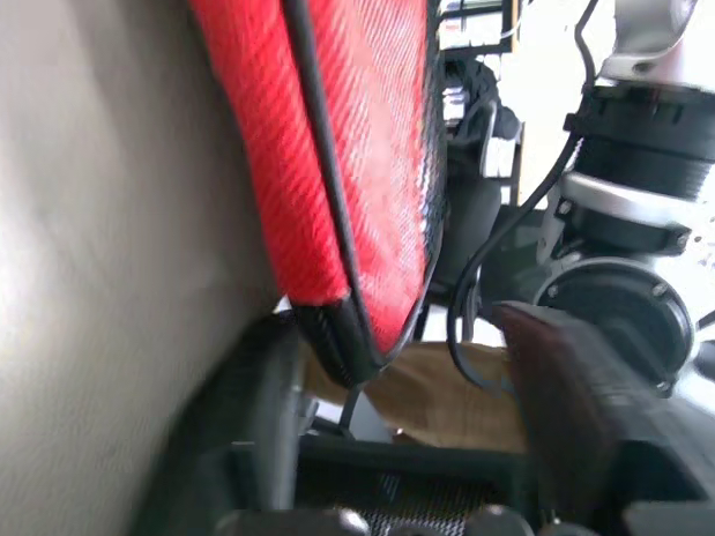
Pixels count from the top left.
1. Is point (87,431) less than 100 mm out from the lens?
Yes.
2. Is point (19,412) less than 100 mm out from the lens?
Yes.
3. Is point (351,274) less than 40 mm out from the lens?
No.
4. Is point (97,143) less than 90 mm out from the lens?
Yes.
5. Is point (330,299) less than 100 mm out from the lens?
Yes.
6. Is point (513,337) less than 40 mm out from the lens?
No.
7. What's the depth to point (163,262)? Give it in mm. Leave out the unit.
73
